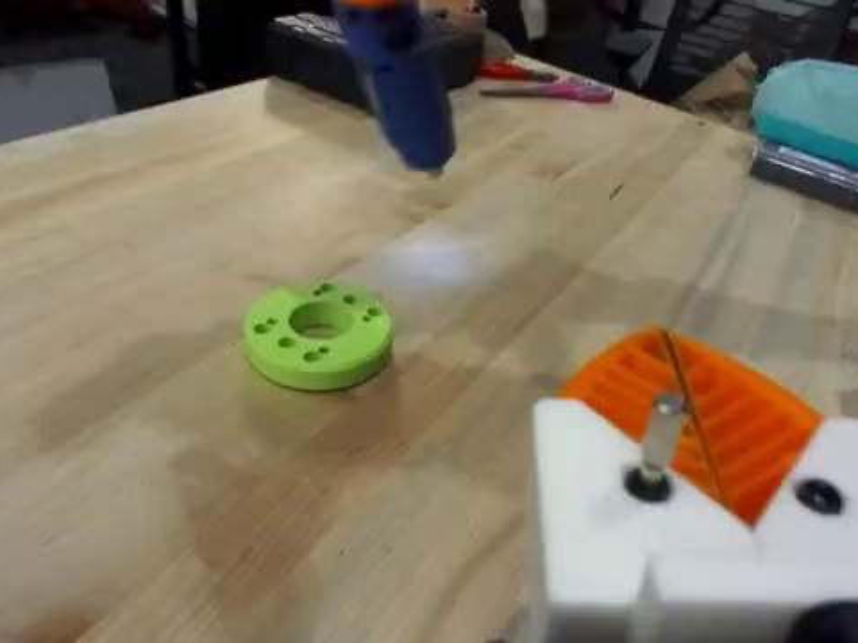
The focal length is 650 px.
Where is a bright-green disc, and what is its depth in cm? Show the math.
Position in the image: (317, 329)
Edge pixels: (245, 346), (390, 328)
Apparent size = √((390 − 245)² + (346 − 328)²) = 146 px
Physical size ≈ 8.5 cm
Depth = focal length × physical size / apparent size = 650 × 8.5 / 146 = 37.8 cm
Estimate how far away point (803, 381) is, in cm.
47.7
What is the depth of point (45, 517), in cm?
29.2
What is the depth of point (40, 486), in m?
0.303
